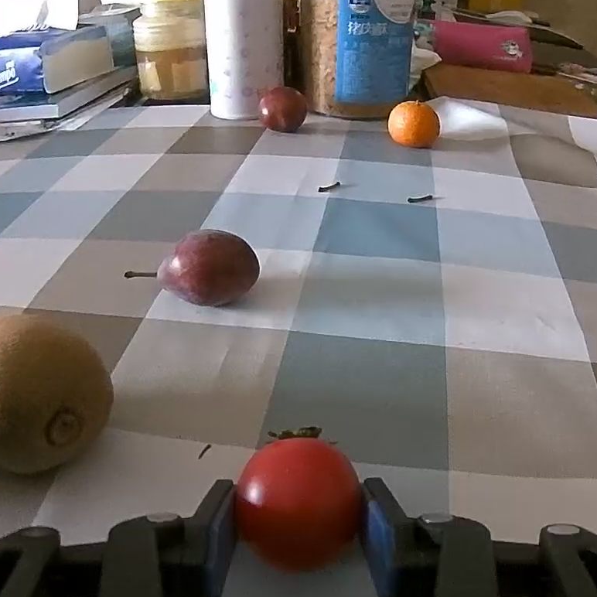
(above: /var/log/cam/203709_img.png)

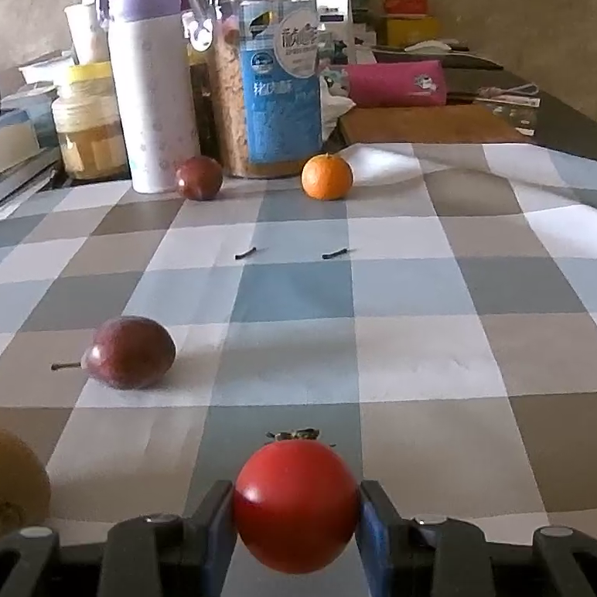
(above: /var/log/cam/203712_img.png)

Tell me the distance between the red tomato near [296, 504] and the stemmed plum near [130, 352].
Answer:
144 millimetres
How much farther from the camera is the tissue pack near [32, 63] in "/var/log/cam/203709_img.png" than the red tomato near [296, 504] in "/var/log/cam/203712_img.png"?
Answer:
363 millimetres
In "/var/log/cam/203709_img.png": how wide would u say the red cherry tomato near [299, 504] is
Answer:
31 millimetres
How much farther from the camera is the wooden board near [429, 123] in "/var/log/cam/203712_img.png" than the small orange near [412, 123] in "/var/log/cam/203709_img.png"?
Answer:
152 millimetres
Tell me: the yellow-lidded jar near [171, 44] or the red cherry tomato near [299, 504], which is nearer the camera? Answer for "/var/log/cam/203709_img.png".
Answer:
The red cherry tomato
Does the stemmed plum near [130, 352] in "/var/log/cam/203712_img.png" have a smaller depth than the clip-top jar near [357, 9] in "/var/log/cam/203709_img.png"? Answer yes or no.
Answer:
Yes
